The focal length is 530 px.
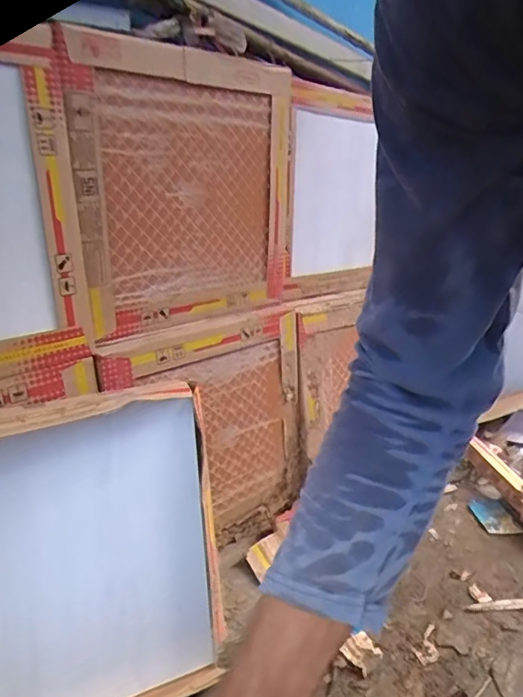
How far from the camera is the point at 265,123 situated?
112.7 cm

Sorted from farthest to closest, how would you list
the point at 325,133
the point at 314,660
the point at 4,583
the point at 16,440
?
the point at 325,133
the point at 4,583
the point at 16,440
the point at 314,660

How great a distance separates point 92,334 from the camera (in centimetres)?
95.3

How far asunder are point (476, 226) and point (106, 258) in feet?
2.551

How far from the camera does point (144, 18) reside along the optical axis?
104.5 centimetres

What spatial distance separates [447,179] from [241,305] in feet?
3.053

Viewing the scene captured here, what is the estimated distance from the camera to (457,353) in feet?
1.066

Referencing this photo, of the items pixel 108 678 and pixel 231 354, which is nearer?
pixel 108 678

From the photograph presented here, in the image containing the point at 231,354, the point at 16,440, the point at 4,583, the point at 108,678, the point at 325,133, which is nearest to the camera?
the point at 16,440

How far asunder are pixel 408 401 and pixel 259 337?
87.3cm

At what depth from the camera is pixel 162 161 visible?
3.256ft

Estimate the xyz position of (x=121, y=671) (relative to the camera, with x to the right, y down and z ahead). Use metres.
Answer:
(-0.254, 0.585, 0.964)

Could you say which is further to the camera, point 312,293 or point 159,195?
point 312,293

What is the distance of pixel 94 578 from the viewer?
37.03 inches

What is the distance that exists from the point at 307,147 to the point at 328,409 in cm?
67.5

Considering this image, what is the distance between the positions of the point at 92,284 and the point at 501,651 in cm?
109.0

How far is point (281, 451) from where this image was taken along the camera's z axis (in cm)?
134.7

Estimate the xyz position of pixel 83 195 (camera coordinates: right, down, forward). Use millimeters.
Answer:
(-296, -255, 887)

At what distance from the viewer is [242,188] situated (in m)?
1.140

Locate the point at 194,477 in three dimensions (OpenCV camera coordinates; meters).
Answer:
(-0.128, 0.246, 1.011)

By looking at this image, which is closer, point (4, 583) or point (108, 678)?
point (4, 583)

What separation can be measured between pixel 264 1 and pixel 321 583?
152.6 cm

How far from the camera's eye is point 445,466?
36.9cm
